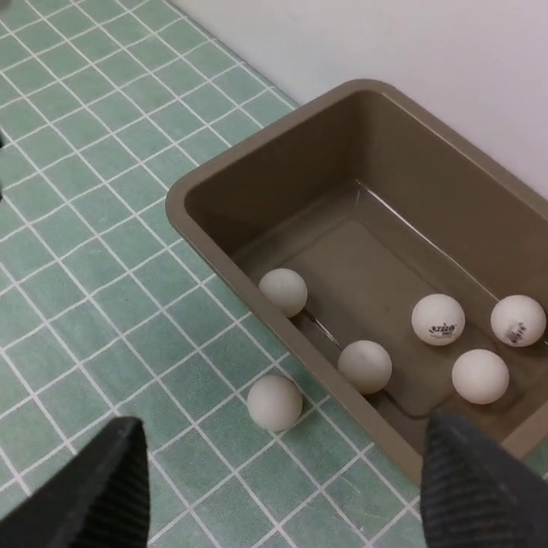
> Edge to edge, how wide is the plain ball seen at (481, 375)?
The true width of the plain ball seen at (481, 375) is 4.0 centimetres.
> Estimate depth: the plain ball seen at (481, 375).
The range from the camera to the plain ball seen at (481, 375) is 49.8 centimetres.
